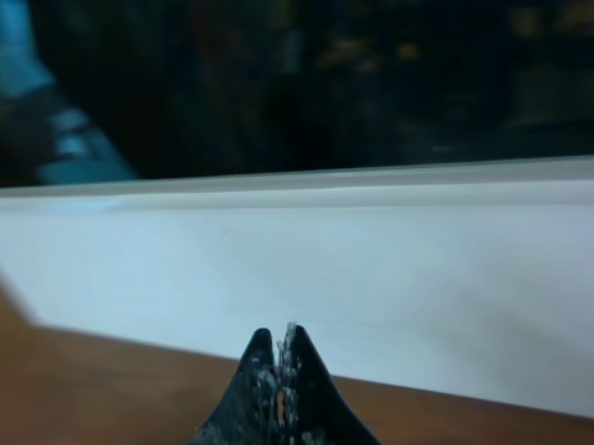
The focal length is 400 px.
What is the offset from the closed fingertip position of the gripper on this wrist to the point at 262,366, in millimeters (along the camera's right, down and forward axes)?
(0, -8, -20)

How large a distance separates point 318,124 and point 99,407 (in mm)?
774

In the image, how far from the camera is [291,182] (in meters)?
0.528

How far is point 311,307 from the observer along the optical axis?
0.622m

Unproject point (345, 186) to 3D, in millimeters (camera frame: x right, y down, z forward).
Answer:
(59, -45, 500)

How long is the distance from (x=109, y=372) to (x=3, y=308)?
360 mm

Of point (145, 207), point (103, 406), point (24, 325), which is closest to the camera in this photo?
point (145, 207)

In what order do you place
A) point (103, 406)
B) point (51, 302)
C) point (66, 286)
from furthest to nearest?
1. point (51, 302)
2. point (66, 286)
3. point (103, 406)

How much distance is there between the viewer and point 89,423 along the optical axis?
2.373 feet

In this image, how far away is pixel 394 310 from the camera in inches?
22.59

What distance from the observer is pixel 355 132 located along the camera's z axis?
949mm

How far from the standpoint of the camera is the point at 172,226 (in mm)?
615

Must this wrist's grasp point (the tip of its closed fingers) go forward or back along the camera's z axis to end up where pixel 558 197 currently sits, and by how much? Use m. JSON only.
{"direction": "forward", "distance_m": 0.330}

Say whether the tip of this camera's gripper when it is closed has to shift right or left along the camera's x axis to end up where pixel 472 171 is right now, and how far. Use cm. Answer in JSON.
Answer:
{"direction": "right", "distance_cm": 20.4}

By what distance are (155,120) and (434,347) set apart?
796 millimetres

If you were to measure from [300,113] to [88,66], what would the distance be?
502mm

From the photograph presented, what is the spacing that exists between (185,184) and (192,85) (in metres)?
0.510

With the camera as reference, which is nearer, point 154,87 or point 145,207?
point 145,207

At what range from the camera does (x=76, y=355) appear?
2.878 feet

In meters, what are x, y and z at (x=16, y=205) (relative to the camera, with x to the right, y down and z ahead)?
(-0.541, -0.032, 0.736)

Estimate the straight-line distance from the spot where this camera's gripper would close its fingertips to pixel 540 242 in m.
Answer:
0.451

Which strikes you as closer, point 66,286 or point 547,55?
point 547,55

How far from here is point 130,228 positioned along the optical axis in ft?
2.134

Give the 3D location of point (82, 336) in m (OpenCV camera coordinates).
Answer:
(-0.514, 0.274, 0.925)

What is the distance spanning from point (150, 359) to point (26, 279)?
0.355m

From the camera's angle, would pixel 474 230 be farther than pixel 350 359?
No

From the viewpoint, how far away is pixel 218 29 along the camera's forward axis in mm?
954
